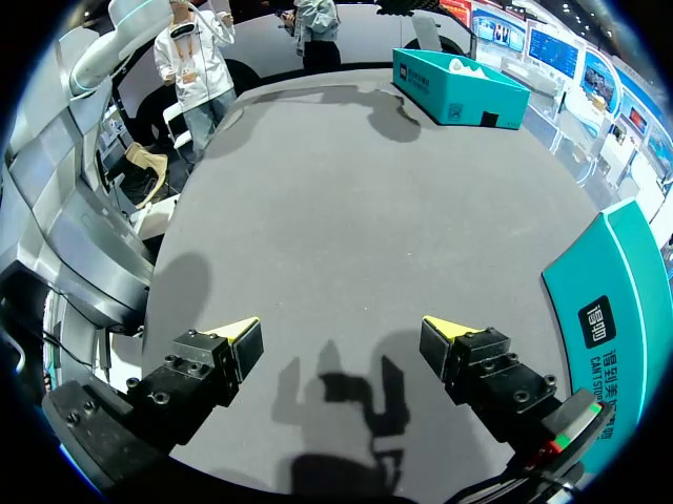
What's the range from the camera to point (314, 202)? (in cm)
33.5 centimeters
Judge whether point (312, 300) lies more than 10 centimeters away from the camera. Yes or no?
yes
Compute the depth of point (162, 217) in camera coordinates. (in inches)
27.4 inches
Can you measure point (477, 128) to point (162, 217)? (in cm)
112.7 centimeters
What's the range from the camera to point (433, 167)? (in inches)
14.1 inches
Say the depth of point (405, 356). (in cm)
20.3 centimeters
